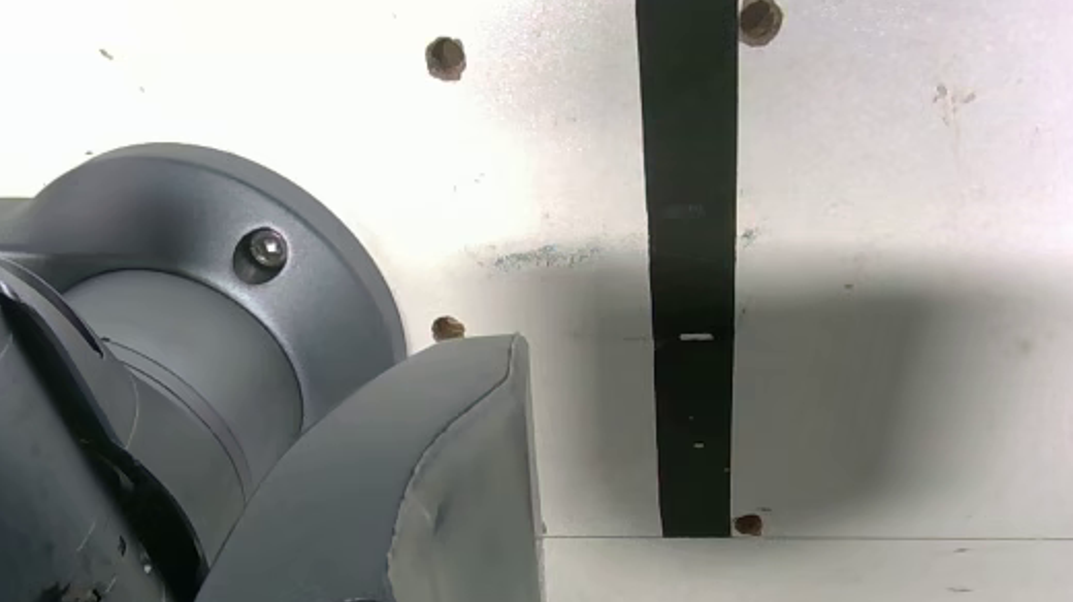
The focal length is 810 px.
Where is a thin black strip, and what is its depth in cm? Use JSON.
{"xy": [686, 13], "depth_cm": 16.0}
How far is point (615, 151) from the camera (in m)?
0.177
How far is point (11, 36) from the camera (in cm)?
17.9
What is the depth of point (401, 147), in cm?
18.3
